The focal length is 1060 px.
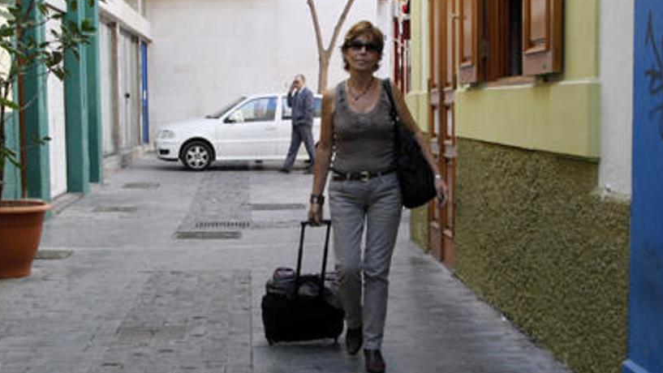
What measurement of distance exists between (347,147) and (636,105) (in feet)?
5.65

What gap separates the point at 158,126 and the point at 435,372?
893 inches

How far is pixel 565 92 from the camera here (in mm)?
5537

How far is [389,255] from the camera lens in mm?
5769

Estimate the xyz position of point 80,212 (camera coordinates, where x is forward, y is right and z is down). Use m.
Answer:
(13.60, -3.22, 0.34)

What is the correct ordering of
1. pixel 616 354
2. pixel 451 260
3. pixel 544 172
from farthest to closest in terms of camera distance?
1. pixel 451 260
2. pixel 544 172
3. pixel 616 354

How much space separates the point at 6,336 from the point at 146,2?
21.8m

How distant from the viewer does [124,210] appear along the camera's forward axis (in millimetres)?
13954

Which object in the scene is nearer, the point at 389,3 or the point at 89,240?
the point at 89,240

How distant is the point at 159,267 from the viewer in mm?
9470

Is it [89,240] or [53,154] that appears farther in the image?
[53,154]

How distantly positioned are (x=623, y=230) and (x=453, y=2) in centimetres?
431

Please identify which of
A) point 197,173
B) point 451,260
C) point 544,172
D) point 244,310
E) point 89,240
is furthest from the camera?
point 197,173

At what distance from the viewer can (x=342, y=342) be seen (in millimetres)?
6507

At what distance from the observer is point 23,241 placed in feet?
28.2

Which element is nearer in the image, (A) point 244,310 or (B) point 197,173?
(A) point 244,310

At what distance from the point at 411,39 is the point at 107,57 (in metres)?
10.4

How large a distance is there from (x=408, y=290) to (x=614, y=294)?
3354mm

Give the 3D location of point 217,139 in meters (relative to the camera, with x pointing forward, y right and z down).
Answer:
(20.80, -2.23, -0.92)

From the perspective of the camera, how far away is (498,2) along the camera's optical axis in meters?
7.42

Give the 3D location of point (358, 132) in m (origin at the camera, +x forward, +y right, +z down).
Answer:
(5.71, 0.14, -0.29)

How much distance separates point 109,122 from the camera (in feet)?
66.1

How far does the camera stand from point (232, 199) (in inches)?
618
